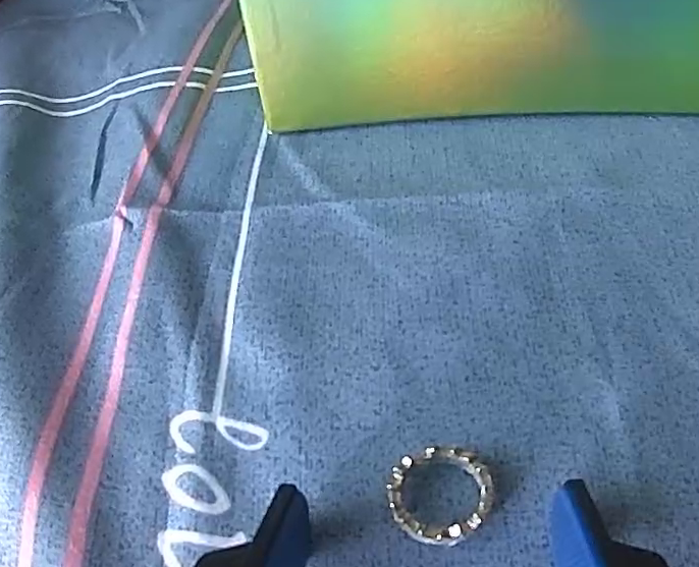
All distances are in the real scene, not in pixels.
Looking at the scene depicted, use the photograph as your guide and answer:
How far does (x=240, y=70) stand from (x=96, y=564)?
21.3cm

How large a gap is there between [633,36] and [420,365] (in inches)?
5.38

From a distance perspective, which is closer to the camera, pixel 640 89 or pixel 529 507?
pixel 529 507

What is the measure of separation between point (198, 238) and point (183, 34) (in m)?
0.163

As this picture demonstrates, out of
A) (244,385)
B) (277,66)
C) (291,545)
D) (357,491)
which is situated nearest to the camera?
(291,545)

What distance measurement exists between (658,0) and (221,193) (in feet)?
0.526

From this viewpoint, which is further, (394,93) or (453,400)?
(394,93)

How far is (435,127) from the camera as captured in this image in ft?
0.716

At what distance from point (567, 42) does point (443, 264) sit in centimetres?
9.2

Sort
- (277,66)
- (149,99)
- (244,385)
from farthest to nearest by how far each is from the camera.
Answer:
(149,99), (277,66), (244,385)

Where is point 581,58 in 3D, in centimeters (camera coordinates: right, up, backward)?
(7.8, 7.9, -19.7)

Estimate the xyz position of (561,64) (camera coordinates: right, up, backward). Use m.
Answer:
(0.071, 0.077, -0.199)

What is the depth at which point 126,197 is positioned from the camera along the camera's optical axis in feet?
0.696

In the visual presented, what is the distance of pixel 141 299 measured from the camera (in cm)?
17.8

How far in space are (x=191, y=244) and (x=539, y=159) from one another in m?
0.116

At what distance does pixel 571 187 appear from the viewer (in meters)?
0.188

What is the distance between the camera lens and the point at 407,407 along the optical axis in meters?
0.143

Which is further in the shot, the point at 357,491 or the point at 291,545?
the point at 357,491

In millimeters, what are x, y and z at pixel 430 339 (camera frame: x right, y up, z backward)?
(20, -14, -156)

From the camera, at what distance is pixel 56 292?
18.5 cm

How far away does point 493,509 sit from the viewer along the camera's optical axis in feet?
0.404

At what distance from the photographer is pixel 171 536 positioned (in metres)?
0.128

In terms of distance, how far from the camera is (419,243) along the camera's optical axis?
0.179m
